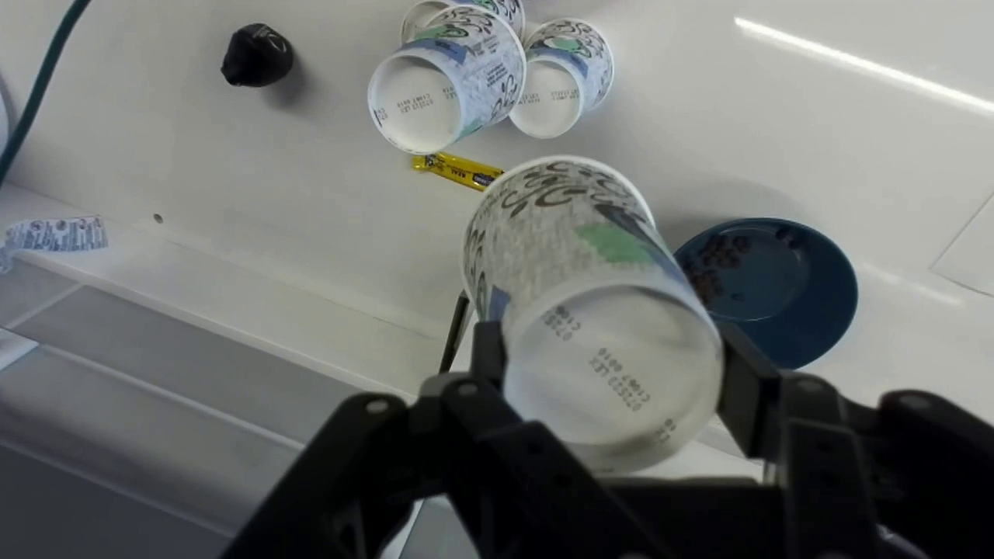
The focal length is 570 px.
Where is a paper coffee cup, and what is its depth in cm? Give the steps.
Pixel: (446, 84)
Edge pixels: (411, 40), (485, 126)
Size in the image = sqrt((485 - 411)**2 + (126 - 40)**2) = 113 px
Actual size ~ 7.0 cm
Distance from the camera = focal length * actual size / size in the image = 570 * 7.0 / 113 = 35.3 cm
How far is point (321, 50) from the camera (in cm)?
57.6
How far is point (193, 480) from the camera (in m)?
0.564
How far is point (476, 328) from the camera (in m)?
0.156
